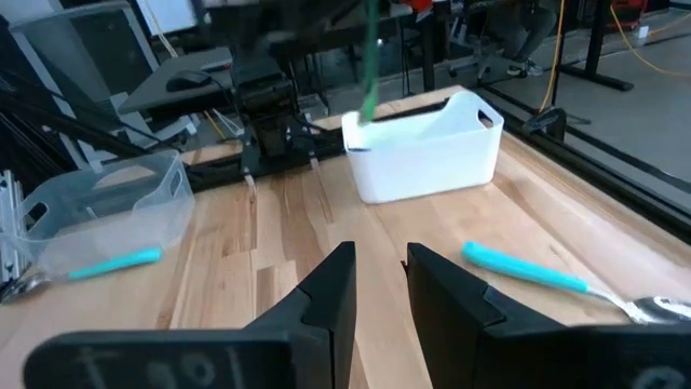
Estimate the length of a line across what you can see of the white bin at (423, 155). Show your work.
Actual size ≈ 18.3 cm
Opposite edges: (350, 161), (500, 132)
Apparent size = √((500 − 350)² + (161 − 132)²) = 153 px
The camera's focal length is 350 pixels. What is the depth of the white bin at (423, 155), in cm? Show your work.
Distance = focal length × actual size / apparent size = 350 × 18.3 / 153 = 41.9 cm
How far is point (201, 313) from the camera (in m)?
0.354
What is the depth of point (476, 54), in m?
3.140
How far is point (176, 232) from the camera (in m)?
0.465
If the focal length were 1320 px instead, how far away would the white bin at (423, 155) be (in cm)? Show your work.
Distance = focal length × actual size / apparent size = 1320 × 18.3 / 153 = 157.9 cm
